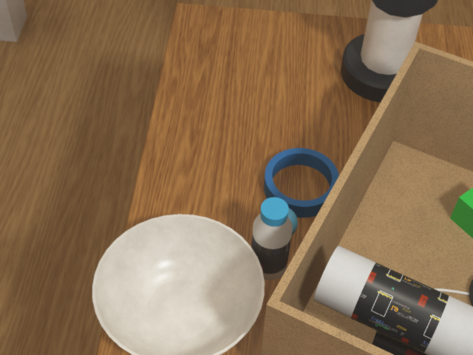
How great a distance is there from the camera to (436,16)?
2.289 metres

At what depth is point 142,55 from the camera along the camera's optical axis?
2153 mm

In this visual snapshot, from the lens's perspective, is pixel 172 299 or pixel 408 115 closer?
pixel 172 299

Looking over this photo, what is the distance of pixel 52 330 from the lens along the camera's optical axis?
5.323 feet

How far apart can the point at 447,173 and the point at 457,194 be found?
0.117 ft

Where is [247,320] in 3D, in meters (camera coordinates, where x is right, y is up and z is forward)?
(0.012, -0.154, 0.819)

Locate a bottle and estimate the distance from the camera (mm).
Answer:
[272,237], 829 mm

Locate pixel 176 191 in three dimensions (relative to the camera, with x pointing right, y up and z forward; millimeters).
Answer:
(-77, -17, 973)

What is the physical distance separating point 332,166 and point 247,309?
237 mm

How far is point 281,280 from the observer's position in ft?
2.295

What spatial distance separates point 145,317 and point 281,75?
431 millimetres

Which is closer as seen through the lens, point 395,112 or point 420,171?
point 395,112

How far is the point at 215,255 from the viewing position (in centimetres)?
88.7

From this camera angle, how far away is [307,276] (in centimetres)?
79.2

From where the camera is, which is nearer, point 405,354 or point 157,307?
point 405,354

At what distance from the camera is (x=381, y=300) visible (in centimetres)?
71.3

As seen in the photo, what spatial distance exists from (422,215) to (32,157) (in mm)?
1222

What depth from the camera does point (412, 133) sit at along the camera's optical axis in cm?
100.3
